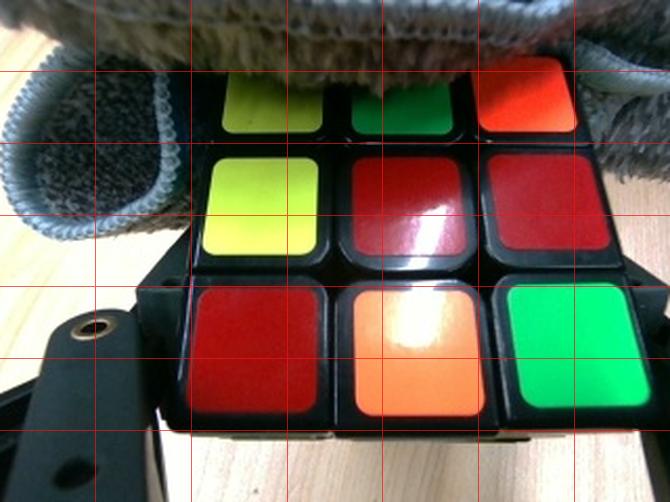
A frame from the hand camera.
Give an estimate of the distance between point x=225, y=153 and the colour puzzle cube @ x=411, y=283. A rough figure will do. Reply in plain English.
Going straight from point x=225, y=153 to the colour puzzle cube @ x=411, y=283 covers 4 cm.
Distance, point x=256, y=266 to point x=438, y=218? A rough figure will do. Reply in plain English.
From point x=256, y=266 to point x=438, y=218 it is 3 cm.
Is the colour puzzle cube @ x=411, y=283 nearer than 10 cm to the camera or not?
yes
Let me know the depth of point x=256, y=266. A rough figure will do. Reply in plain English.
Point x=256, y=266 is at a depth of 8 cm.
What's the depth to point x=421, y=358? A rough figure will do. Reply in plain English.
From the viewpoint of this photo, point x=421, y=358 is 7 cm away.
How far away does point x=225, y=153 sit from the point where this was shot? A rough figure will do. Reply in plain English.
Relative to the camera, point x=225, y=153 sits at a depth of 8 cm.
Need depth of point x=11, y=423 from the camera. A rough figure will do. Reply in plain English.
The depth of point x=11, y=423 is 7 cm.
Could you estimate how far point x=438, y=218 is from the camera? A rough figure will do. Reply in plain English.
The distance from the camera to point x=438, y=218 is 8 cm.
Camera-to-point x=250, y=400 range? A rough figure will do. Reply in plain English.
Point x=250, y=400 lies at roughly 7 cm from the camera.
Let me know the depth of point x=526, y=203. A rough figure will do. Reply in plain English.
From the viewpoint of this photo, point x=526, y=203 is 8 cm away.
